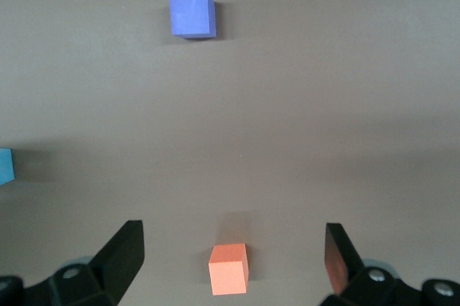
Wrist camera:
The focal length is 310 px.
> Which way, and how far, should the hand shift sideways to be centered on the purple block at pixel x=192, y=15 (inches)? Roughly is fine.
left 3 in
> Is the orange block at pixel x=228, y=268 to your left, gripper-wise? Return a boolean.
true
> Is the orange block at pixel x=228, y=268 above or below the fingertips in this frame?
below
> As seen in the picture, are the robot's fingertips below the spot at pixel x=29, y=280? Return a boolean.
false
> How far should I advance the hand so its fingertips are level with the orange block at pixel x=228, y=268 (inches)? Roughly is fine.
14 in
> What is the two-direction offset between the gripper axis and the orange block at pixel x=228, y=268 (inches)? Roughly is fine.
left 1 in / down 10 in
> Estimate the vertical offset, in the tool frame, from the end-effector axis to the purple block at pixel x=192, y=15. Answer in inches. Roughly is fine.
up 7 in
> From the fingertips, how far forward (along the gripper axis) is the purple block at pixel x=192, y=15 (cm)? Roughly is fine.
33 cm
